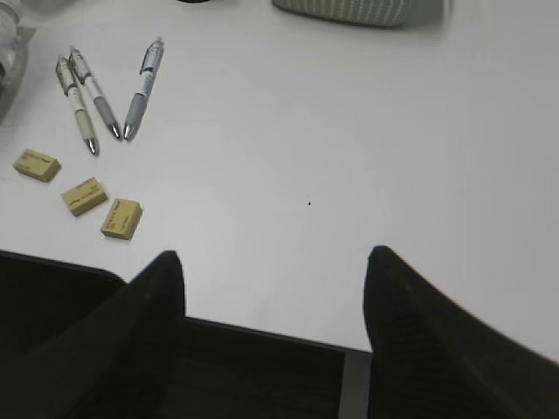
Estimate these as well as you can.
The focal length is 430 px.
closest to lens, pixel column 90, row 292 or pixel column 183, row 170 ... Pixel column 90, row 292.
lens-to-pixel column 324, row 14 distance ... 19.0 in.
pixel column 31, row 306 distance from viewpoint ... 12.8 in.
pixel column 216, row 27 vs pixel column 220, row 326 nearer camera ... Pixel column 220, row 326.
pixel column 127, row 20 z distance from camera ... 19.1 in.
